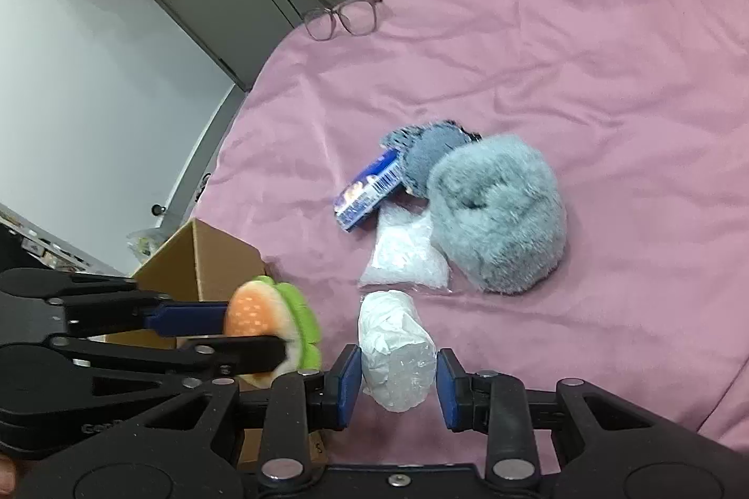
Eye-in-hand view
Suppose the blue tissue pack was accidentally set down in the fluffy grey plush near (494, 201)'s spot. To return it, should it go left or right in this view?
left

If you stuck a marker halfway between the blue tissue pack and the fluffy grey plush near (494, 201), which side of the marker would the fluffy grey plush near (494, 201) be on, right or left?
right

